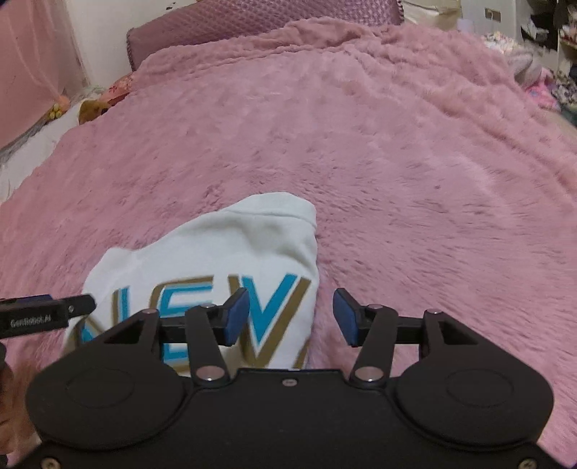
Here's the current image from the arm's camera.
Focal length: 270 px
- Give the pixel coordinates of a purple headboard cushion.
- (252, 21)
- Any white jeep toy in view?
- nope
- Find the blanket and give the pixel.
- (415, 162)
